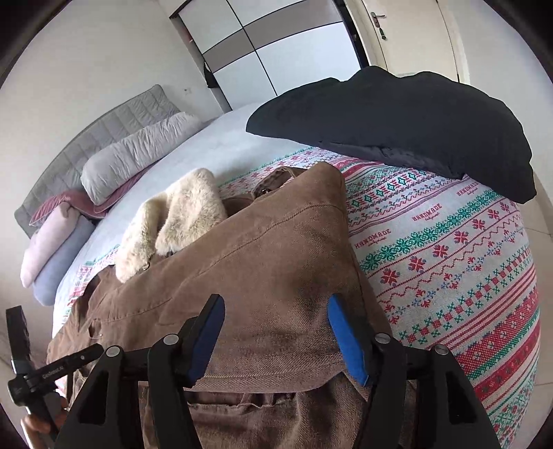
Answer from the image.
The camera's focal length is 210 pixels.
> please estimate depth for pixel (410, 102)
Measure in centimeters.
roughly 23.6 cm
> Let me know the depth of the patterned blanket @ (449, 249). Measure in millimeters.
roughly 143 mm
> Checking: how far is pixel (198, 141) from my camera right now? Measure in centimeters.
roughly 95.7 cm
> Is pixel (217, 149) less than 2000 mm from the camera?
yes
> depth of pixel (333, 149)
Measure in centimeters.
roughly 32.0 cm
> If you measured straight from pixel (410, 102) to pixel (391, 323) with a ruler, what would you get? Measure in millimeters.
roughly 326 mm
